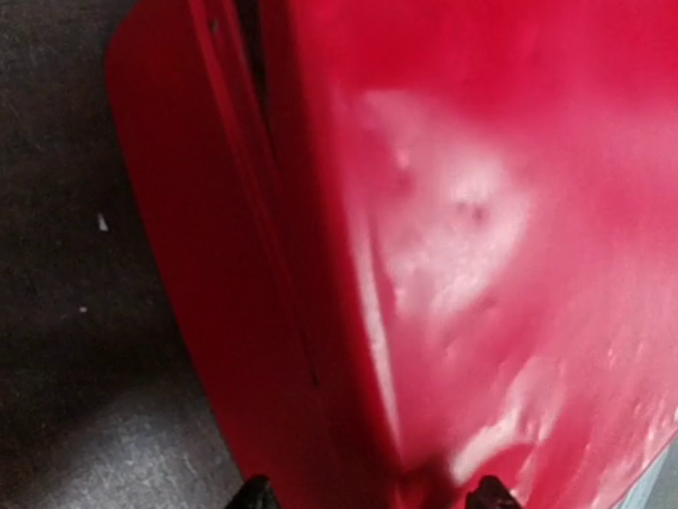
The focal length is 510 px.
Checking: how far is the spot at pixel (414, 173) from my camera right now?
3.1 inches
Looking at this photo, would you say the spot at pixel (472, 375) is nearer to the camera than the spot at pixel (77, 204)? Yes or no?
yes
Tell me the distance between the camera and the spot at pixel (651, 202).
4.9 inches
